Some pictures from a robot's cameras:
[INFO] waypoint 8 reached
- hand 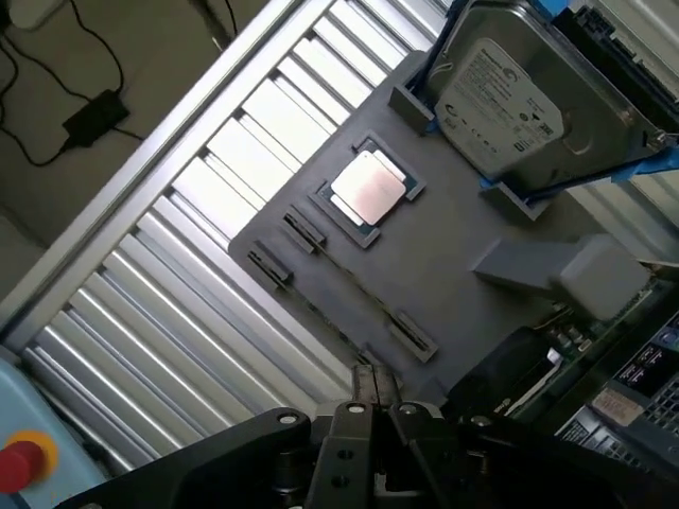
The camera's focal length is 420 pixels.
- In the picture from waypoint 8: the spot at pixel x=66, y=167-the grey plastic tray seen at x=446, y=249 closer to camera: The grey plastic tray seen at x=446, y=249.
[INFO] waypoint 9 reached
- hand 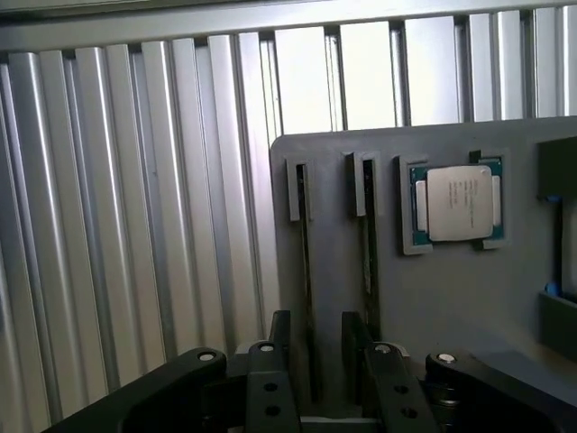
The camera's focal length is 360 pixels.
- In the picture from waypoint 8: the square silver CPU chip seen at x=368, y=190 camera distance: 11.5 inches.
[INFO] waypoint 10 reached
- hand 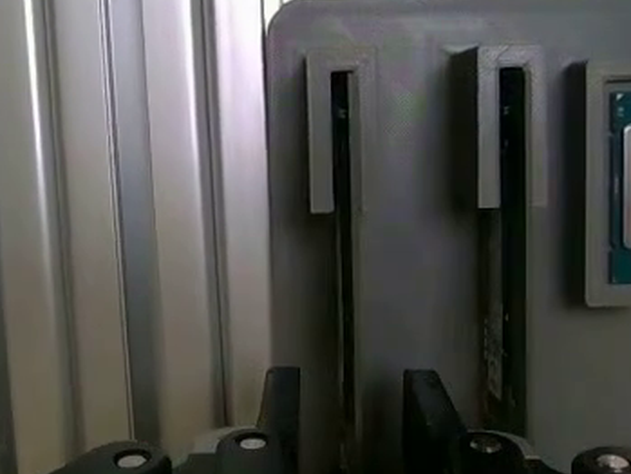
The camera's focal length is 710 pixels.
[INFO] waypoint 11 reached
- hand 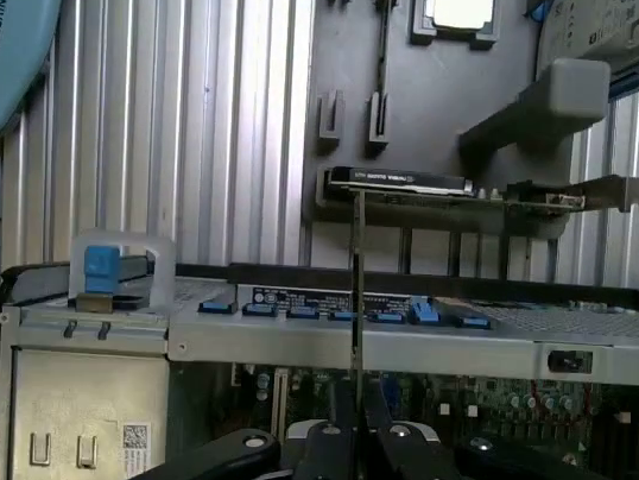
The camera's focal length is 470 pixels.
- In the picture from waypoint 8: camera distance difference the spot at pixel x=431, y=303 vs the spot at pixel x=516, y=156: 2.5 inches.
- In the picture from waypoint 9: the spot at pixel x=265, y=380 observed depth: 3.5 inches.
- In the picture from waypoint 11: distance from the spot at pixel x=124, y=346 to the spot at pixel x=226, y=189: 7.4 inches.
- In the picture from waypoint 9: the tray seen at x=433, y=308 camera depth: 8.6 inches.
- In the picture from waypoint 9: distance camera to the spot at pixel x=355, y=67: 8.6 inches.
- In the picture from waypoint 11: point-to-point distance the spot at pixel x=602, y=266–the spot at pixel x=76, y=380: 15.0 inches.
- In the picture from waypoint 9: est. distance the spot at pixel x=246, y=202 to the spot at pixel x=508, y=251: 6.5 inches.
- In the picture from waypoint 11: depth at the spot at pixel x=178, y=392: 8.5 inches.
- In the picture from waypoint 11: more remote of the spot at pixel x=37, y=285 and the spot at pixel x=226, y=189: The spot at pixel x=226, y=189.
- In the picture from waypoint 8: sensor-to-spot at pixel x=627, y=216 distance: 12.3 inches.
